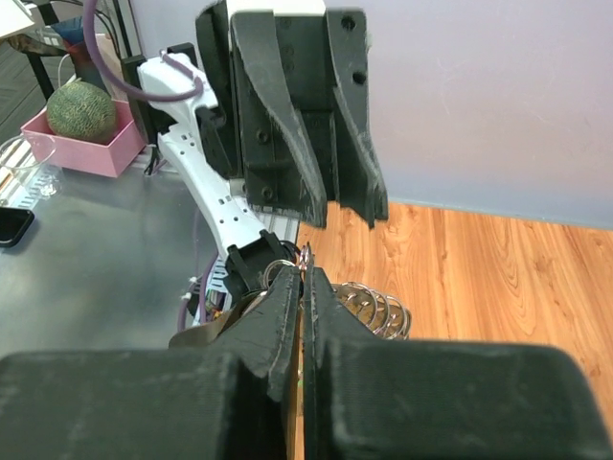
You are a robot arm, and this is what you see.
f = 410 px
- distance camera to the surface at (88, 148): 713 mm
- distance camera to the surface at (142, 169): 794 mm
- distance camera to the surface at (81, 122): 723 mm
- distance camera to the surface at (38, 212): 710 mm
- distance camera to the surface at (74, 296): 618 mm
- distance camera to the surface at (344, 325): 91 mm
